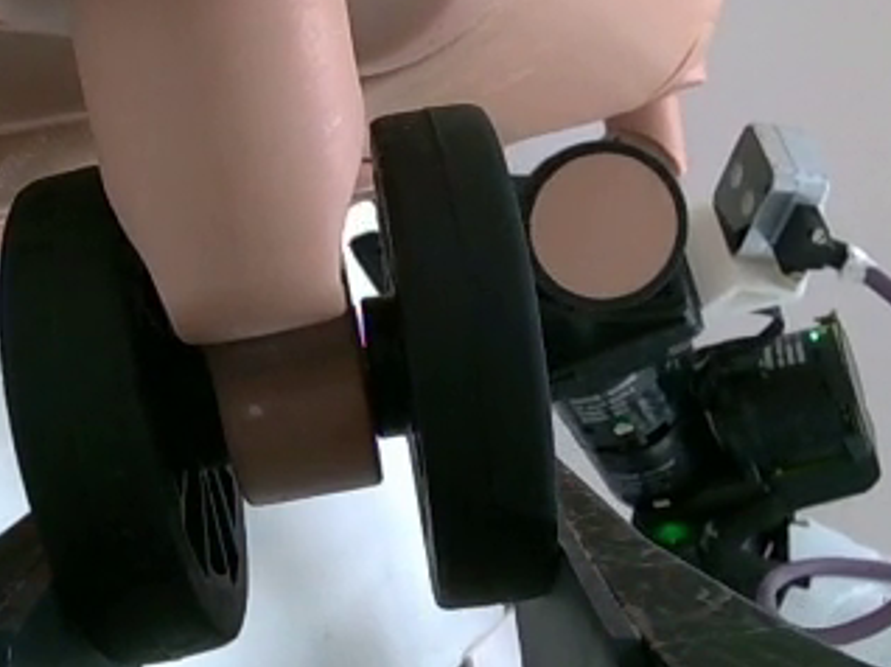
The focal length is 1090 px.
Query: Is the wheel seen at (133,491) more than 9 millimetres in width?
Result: yes
